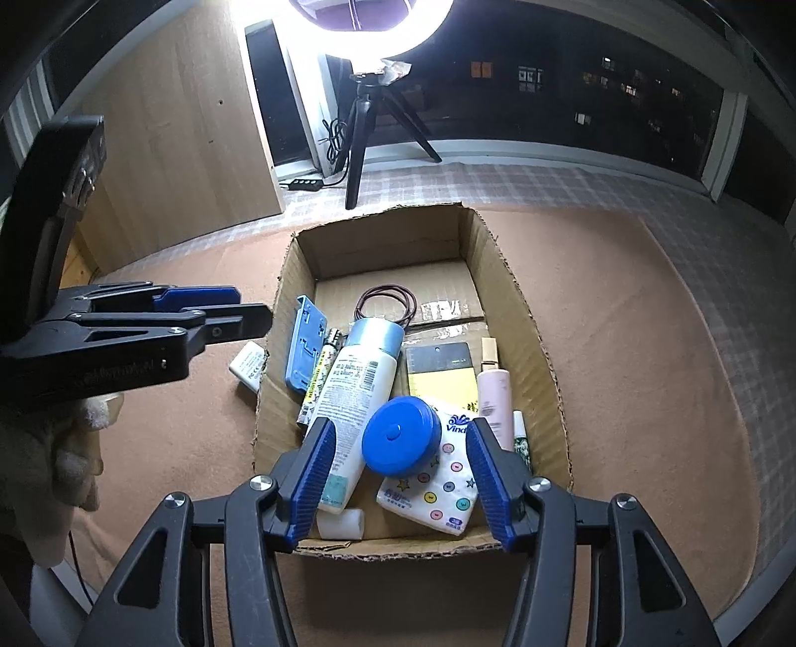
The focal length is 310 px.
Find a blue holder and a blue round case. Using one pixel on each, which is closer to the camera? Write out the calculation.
Blue holder: at (305, 348), depth ~ 22.8 cm
Blue round case: at (401, 438), depth ~ 16.4 cm
Compare the depths: 16.4 < 22.8
Closer to the camera: blue round case
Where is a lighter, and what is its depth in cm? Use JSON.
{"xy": [319, 378], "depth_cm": 21.6}
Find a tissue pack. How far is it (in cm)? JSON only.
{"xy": [443, 487], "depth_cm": 15.7}
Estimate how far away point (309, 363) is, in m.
0.230
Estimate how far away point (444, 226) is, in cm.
27.2
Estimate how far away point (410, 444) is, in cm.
15.8
